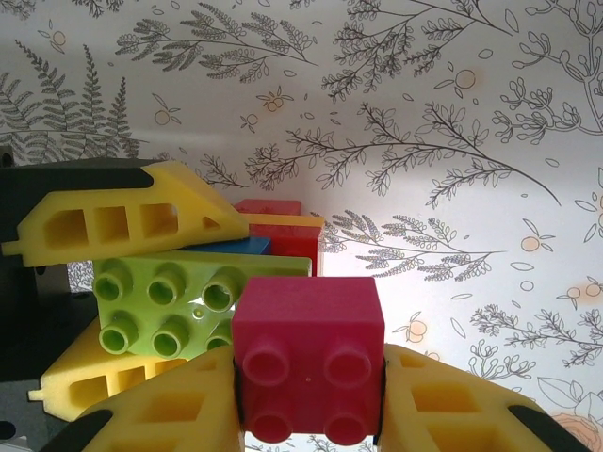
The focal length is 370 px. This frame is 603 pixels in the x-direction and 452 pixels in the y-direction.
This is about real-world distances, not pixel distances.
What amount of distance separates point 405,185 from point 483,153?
0.041 metres

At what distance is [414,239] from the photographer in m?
0.196

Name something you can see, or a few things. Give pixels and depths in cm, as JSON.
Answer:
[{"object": "magenta square plastic brick", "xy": [307, 321], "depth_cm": 7.4}]

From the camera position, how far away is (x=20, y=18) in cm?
20.5

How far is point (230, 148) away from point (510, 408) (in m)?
0.175

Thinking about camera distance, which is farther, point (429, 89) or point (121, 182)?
point (429, 89)

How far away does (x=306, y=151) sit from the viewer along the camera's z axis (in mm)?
196

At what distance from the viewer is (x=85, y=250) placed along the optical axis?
0.328ft

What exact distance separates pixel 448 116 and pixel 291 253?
0.113m

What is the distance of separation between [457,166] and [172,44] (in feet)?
0.533

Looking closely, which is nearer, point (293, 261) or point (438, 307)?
point (293, 261)

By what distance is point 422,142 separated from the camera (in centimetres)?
18.6

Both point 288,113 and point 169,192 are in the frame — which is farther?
point 288,113

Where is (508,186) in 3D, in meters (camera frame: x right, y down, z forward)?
(0.103, -0.019, 0.184)

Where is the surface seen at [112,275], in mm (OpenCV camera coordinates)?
(-53, 14, 102)

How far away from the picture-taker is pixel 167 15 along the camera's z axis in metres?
0.193

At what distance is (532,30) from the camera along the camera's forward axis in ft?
0.552

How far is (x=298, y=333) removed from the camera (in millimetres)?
75
